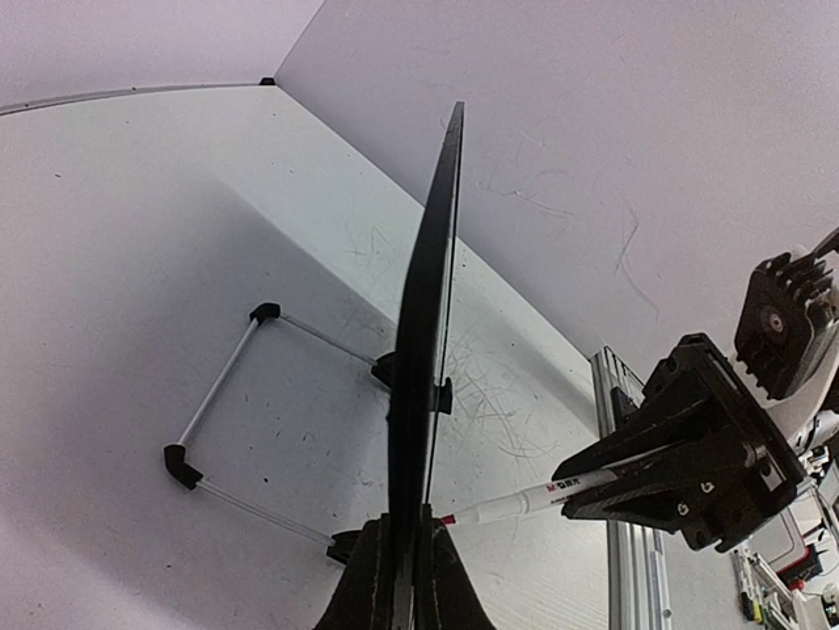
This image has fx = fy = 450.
Operator: Before grasping the marker at (x=540, y=498), should you move the gripper right?
(A) No (B) Yes
Robot: B
Operator: What's the forward offset of the marker at (x=540, y=498) from the fingertips along the tool axis? No need to be exact.
Robot: 0.05 metres
